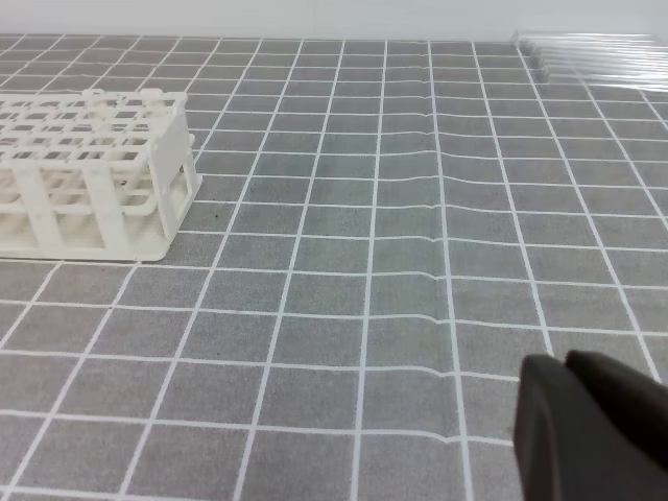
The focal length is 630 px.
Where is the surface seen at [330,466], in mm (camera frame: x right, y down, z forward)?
(3, 84, 269)

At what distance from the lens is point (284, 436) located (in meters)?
0.282

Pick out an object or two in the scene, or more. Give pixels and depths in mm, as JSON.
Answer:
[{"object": "holder", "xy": [95, 172], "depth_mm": 352}]

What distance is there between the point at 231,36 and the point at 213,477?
0.591 m

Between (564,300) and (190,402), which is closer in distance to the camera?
(190,402)

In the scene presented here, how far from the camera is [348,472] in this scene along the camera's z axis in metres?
0.267

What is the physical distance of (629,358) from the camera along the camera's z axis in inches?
12.46

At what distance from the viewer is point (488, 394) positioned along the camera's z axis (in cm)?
29.9

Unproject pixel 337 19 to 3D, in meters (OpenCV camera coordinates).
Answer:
(0.017, -0.278, 0.714)

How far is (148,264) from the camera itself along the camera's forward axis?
38.8 cm

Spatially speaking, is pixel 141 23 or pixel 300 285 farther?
pixel 141 23

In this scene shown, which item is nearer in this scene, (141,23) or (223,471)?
(223,471)

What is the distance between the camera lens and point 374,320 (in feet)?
1.118

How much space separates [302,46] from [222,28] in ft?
0.330

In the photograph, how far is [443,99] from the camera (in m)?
0.578

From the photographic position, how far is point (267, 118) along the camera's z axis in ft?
1.815

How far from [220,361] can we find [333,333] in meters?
0.060

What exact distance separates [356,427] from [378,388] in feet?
0.083
